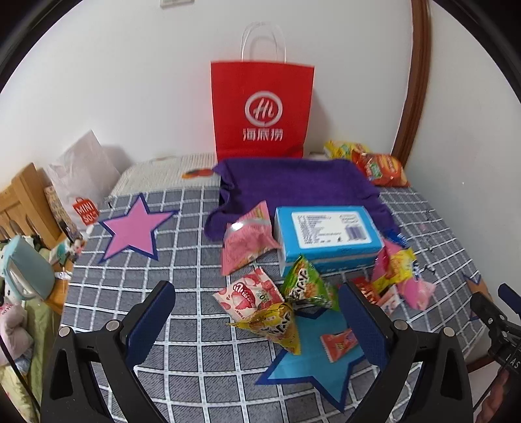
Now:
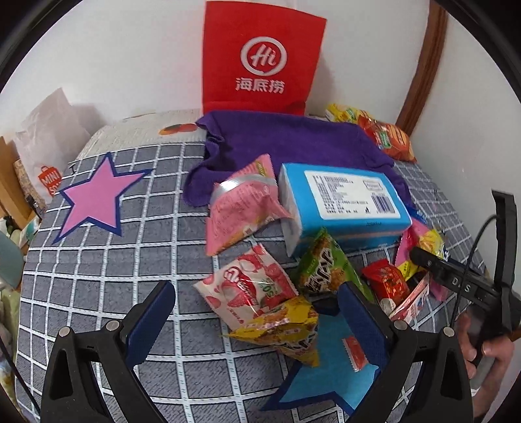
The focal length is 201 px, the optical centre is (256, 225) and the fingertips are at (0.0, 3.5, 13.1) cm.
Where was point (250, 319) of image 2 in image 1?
[250, 317]
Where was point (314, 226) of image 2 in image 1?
[295, 253]
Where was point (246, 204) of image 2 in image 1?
[248, 239]
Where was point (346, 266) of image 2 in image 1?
[317, 280]
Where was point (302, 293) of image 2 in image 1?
[288, 301]
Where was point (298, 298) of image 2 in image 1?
[284, 303]
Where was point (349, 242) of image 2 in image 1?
[328, 264]
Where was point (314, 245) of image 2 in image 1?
[294, 267]
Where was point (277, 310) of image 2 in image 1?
[265, 308]
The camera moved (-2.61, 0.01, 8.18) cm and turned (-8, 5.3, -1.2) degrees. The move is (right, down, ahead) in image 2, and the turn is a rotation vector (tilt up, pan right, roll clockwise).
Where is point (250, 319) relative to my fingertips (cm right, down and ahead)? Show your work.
In image 1: (250, 317)
Lens distortion: small
Without the rotation = (250, 317) rotated by (8, -5.3, 1.2) degrees = (230, 285)
Parallax in y = 285 - 319 = -34 px
Pixels from centre = 285 - 225 = 60 px
Depth = (focal length · move down - pixels from centre · move ahead) / parallax = (201 · 0.01 - 60 · 8.18) / (-34) = (2.01 - 490.8) / (-34) = -488.79 / (-34) = 14.4 cm
Right of the camera ≈ -0.5 cm
Down from the camera ≈ 7.3 cm
From the fingertips = (right, down, depth) - fingertips = (-0.5, 7.3, 14.4) - (0.0, 3.5, 13.1) = (-0.5, 3.8, 1.3) cm
Would closing now pinch that exact spot? no
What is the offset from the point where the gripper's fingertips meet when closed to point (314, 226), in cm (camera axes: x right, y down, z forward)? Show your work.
In image 1: (295, 253)
Lens distortion: small
Without the rotation = (295, 253) rotated by (8, -5.3, 1.2) degrees = (275, 225)
Parallax in x = 275 - 314 = -39 px
Pixels from centre = 275 - 256 = 19 px
Depth = (focal length · move right - pixels from centre · move ahead) / parallax = (201 · (-2.61) - 19 · 8.18) / (-39) = (-524.61 - 155.42) / (-39) = -680.03 / (-39) = 17.4 cm
Right of the camera ≈ 5.2 cm
Down from the camera ≈ 0.0 cm
From the fingertips = (right, down, depth) - fingertips = (5.2, 0.0, 17.4) - (0.0, 3.5, 13.1) = (5.2, -3.5, 4.3) cm
Would closing now pinch that exact spot? no
